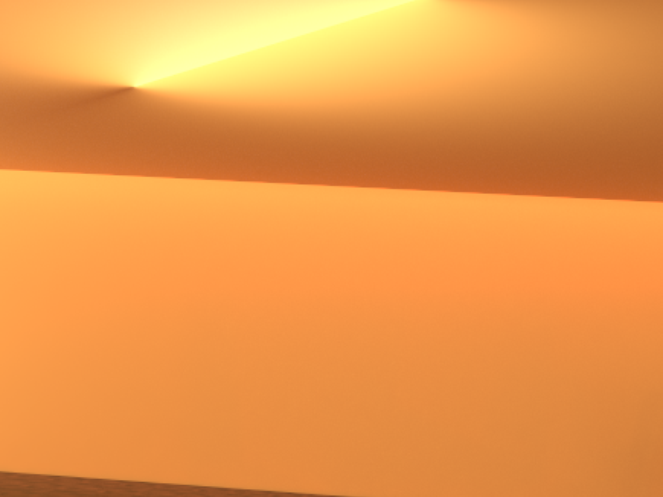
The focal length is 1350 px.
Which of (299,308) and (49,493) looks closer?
(49,493)

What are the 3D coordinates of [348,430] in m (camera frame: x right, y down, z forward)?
(0.10, 1.04, 7.67)

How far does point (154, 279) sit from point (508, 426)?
220 cm

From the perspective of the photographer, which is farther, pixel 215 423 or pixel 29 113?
pixel 215 423

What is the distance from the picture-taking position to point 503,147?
571 centimetres

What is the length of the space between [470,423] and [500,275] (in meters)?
0.85

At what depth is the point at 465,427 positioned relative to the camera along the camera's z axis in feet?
24.9

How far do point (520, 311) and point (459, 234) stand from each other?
0.56 m

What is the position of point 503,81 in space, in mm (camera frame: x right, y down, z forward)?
(557, -536, 4421)

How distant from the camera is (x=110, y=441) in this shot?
7832 mm

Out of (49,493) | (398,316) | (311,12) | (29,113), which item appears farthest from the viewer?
(398,316)

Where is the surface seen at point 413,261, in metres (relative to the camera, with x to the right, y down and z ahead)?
(0.47, 0.08, 7.70)

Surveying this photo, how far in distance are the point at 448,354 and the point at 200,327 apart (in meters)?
1.44

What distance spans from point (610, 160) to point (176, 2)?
2734 mm

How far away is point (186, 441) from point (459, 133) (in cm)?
311

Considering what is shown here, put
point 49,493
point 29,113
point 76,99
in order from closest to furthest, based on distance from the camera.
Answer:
point 76,99
point 29,113
point 49,493

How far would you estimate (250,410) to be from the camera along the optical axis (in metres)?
7.74

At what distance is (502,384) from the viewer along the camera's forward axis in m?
7.58

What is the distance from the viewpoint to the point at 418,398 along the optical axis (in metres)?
7.63

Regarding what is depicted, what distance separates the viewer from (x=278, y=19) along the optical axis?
3811 millimetres

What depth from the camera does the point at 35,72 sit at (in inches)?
189

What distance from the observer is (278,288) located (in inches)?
307

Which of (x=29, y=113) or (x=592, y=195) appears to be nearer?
(x=29, y=113)
